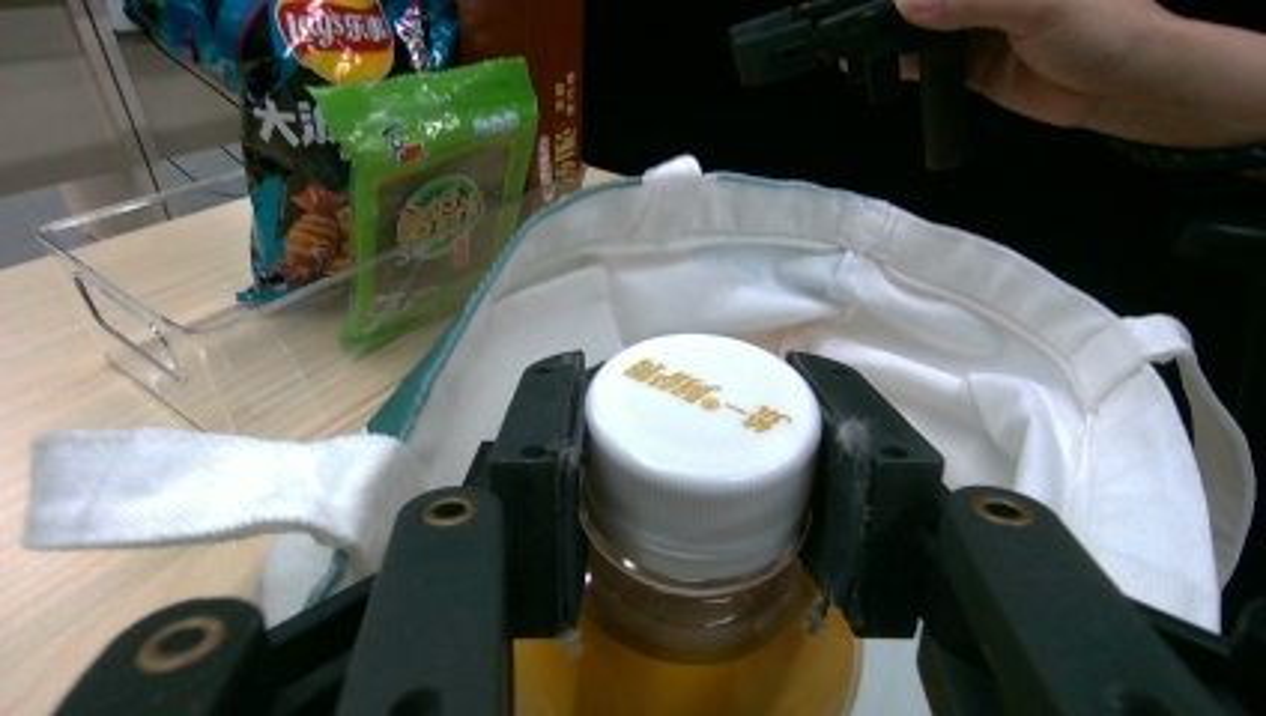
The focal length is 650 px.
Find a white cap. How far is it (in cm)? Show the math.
Position in the image: (700, 407)
Edges: (589, 457), (813, 457)
Span in pixels = 813 - 589 = 224 px
True span ≈ 2.7 cm
Depth = focal length * true span / span in pixels = 650 * 2.7 / 224 = 7.8 cm
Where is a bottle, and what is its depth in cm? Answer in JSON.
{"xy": [709, 633], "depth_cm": 8.1}
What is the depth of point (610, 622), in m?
0.084
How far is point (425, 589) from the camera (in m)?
0.057
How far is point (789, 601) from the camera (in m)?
0.086
